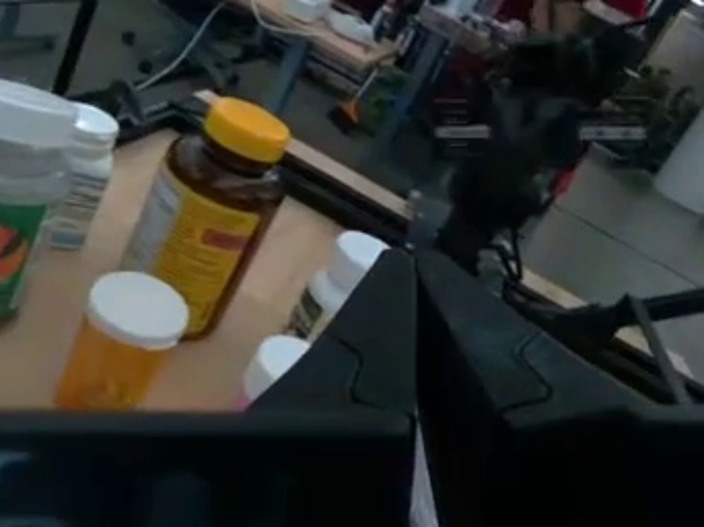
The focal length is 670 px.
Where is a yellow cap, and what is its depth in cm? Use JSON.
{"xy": [243, 126], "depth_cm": 36.5}
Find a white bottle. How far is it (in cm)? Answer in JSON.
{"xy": [359, 248], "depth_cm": 39.4}
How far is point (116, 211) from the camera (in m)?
0.559
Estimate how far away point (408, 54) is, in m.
2.717
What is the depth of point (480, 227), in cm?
73.8
